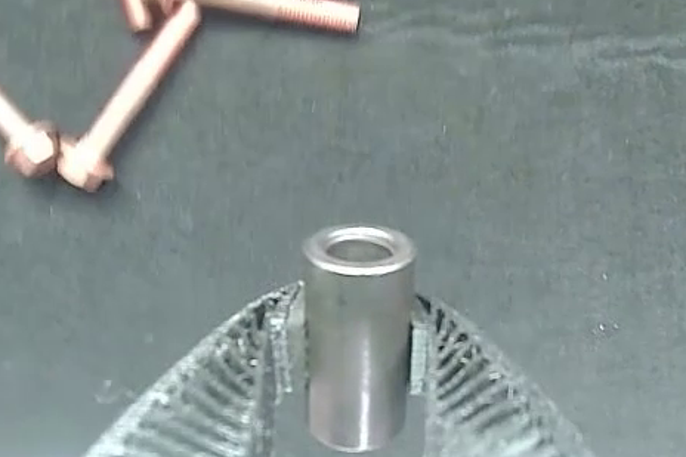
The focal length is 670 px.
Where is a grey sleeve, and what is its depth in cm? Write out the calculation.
Location: (360, 370)
Edge pixels: (358, 225), (364, 451)
Size in pixels = sqrt((364 - 358)**2 + (451 - 225)**2) = 226 px
True size ~ 4.1 cm
Depth = focal length * true size / size in pixels = 670 * 4.1 / 226 = 12.2 cm
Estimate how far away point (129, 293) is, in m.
0.262
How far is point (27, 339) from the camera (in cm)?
26.6
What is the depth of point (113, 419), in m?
0.268
